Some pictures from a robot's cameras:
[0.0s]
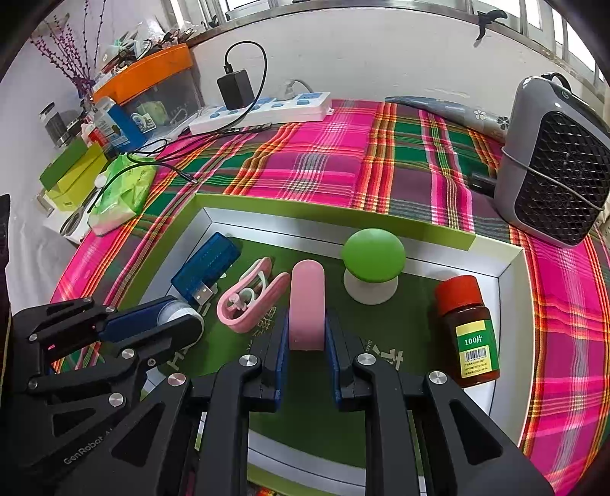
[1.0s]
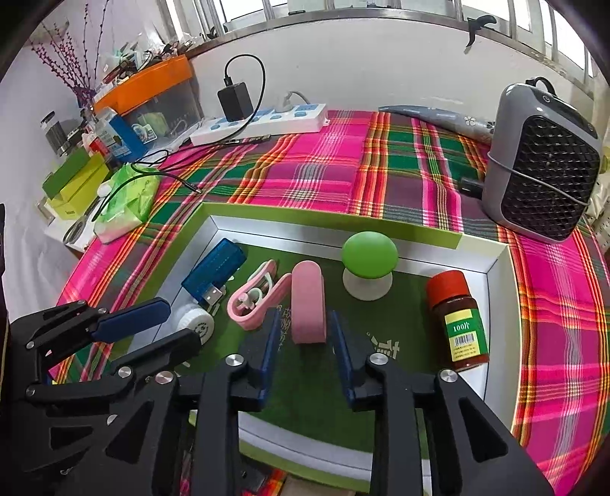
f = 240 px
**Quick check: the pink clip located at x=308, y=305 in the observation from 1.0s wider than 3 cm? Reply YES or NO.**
NO

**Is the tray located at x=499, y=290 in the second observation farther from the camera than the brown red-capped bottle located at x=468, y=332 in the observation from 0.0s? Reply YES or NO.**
YES

